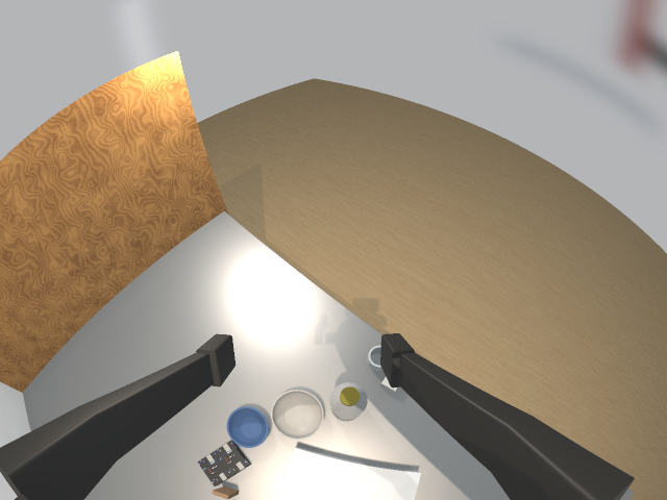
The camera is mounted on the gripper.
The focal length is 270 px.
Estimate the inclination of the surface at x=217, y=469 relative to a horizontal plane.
0 deg

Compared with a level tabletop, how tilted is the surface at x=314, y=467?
0 deg

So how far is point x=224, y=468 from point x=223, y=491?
5.5 cm

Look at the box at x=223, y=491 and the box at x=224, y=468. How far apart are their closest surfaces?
0.9 cm

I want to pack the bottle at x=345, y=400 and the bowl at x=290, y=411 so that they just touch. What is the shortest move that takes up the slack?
1.7 cm

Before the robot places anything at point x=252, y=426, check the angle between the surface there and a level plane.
0 deg

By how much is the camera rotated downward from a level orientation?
51 deg

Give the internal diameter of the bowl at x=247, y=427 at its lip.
8.4 cm

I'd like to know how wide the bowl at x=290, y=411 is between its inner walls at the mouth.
10.2 cm

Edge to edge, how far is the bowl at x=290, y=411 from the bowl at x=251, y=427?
1.1 cm

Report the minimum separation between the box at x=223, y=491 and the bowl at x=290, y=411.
17.5 cm

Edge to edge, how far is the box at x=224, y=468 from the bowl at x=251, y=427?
0.9 cm

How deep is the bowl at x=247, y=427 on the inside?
2.9 cm

